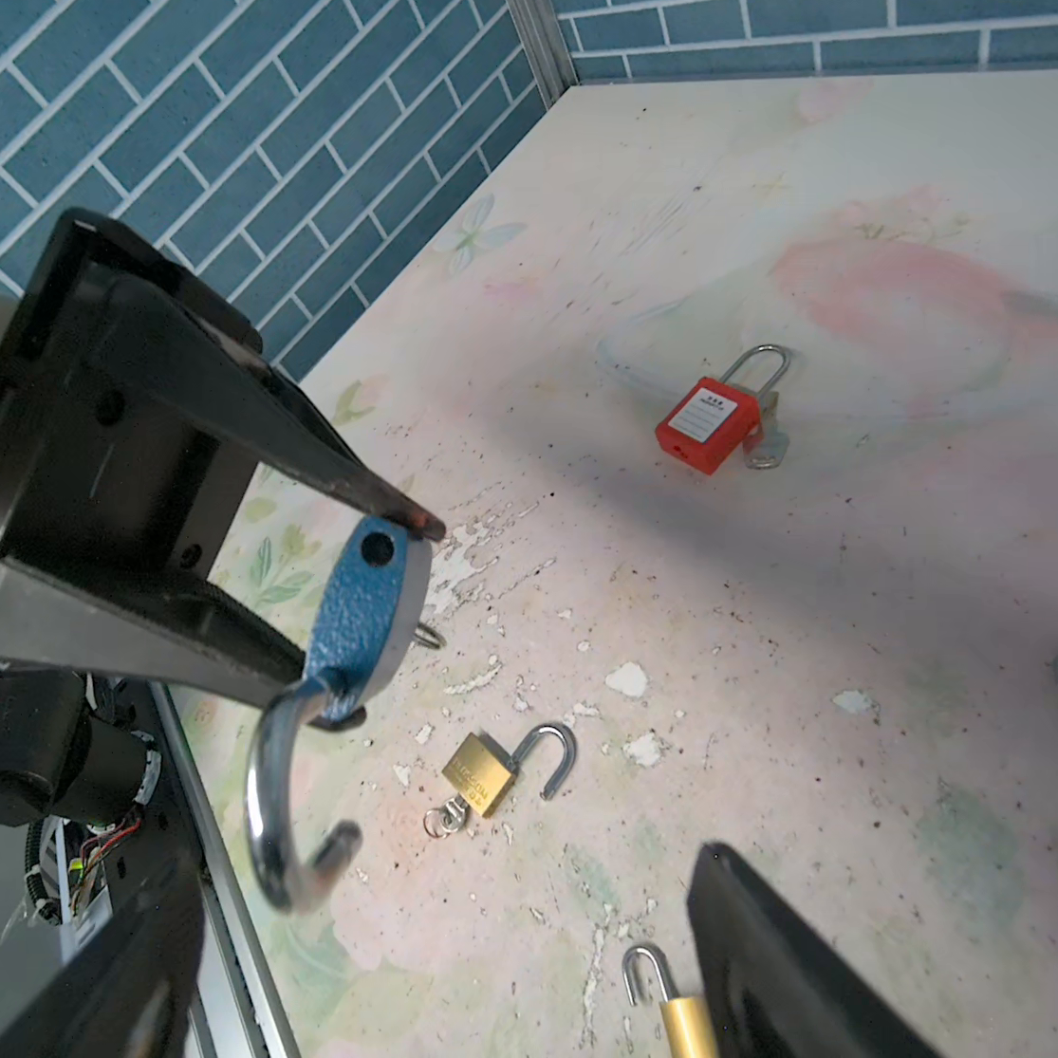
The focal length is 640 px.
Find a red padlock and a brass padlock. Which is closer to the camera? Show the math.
Red padlock: pixel (715, 415), depth ≈ 37.7 cm
Brass padlock: pixel (683, 1012), depth ≈ 25.4 cm
Comparison: 25.4 < 37.7
Closer: brass padlock
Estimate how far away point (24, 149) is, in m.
0.541
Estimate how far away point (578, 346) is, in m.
0.499
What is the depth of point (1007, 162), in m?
0.391
